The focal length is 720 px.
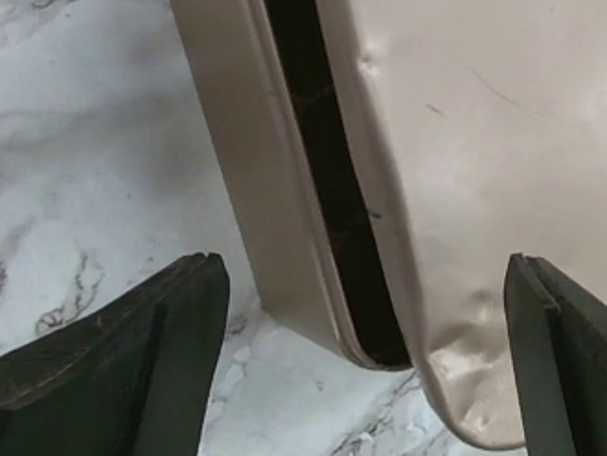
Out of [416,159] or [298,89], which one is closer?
[416,159]

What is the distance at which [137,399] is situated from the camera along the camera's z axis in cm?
10.7

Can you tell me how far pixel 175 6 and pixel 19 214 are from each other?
8.0 cm

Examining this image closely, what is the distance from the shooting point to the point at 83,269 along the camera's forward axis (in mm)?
238

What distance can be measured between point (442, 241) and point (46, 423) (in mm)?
118

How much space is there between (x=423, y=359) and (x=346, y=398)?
111 mm

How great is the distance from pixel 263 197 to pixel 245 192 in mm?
14

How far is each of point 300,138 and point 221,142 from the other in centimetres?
4.8

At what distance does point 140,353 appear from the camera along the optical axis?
0.354ft

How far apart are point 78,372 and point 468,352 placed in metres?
0.123

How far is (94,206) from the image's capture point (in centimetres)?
23.7

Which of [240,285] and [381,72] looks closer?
[381,72]

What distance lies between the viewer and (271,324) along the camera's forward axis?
27.4cm

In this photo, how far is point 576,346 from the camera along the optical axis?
0.093 meters

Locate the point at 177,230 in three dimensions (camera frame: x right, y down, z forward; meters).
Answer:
(-0.042, 0.001, 0.251)

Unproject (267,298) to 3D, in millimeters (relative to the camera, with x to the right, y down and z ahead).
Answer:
(-12, 25, 264)

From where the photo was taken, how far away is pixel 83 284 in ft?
0.784

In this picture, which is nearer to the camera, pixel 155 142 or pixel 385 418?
pixel 155 142

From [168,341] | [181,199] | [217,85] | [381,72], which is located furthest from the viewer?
[181,199]

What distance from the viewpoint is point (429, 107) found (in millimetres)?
171

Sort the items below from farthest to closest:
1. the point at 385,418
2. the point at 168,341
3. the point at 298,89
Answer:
1. the point at 385,418
2. the point at 298,89
3. the point at 168,341

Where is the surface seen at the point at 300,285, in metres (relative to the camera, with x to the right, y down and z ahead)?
(0.000, 0.018, 0.233)

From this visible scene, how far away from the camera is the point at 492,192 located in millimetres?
180
